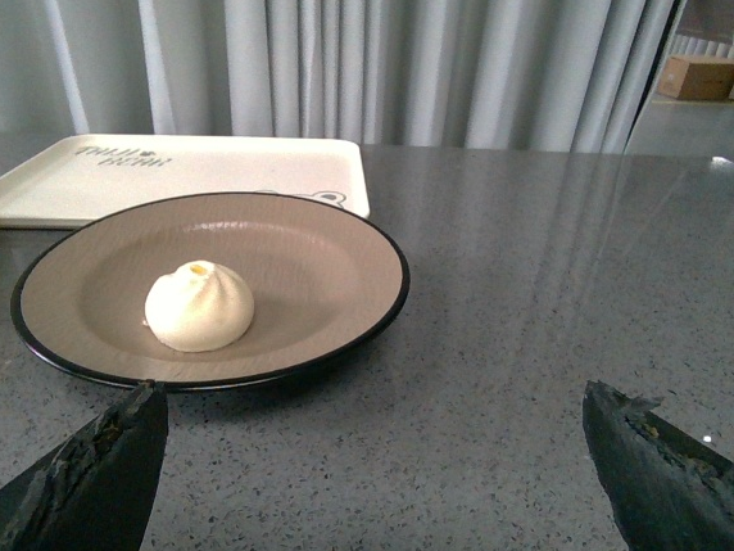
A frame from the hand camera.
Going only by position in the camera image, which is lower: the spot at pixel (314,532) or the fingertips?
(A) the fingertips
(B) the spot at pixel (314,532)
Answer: B
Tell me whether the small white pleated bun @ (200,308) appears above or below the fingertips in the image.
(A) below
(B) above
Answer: B
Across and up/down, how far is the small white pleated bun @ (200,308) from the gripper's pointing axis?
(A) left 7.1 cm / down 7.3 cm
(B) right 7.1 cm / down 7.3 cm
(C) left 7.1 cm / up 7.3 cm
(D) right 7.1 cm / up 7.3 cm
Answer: A
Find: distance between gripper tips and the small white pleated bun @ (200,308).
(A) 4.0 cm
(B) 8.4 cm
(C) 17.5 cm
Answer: C
